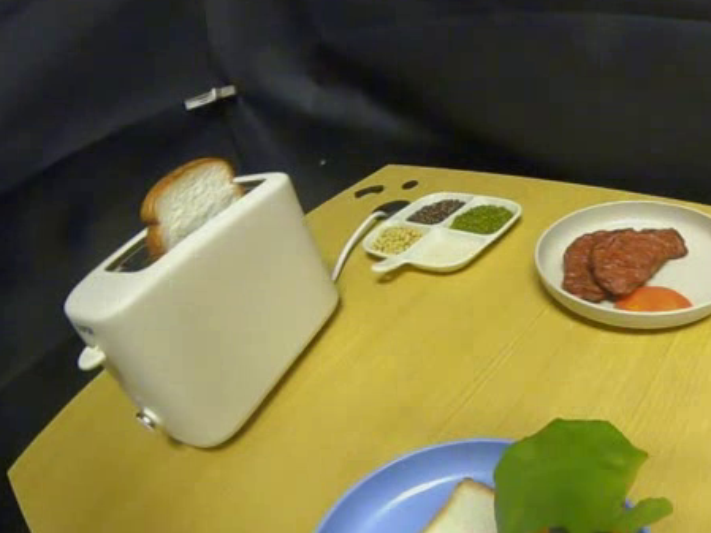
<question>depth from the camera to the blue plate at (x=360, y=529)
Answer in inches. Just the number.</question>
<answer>10.5</answer>
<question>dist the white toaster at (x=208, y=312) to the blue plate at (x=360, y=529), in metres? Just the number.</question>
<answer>0.205</answer>
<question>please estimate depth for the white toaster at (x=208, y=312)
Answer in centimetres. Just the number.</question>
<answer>38.2</answer>
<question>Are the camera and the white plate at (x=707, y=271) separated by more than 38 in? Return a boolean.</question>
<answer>False</answer>
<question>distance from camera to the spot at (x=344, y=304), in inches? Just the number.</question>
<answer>20.7</answer>
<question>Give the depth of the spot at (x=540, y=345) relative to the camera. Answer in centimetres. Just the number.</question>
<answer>38.3</answer>
